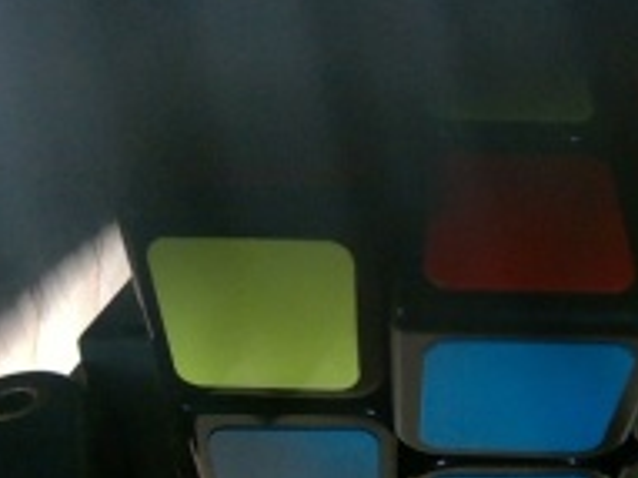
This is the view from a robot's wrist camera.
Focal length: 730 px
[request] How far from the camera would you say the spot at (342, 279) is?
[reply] 0.063m
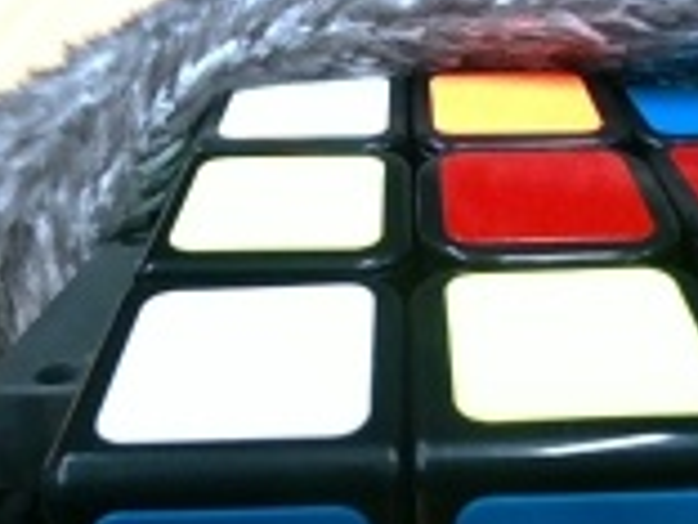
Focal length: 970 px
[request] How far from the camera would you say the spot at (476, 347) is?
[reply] 0.069m
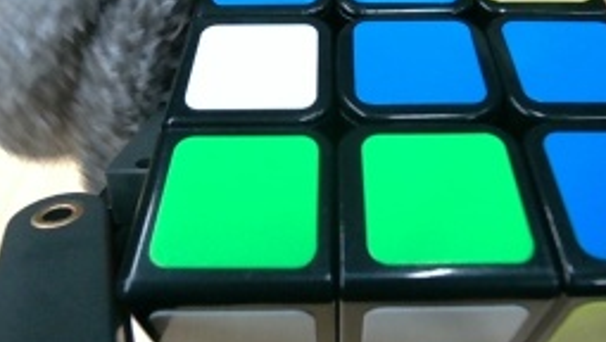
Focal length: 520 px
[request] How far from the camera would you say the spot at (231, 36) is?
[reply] 0.080m
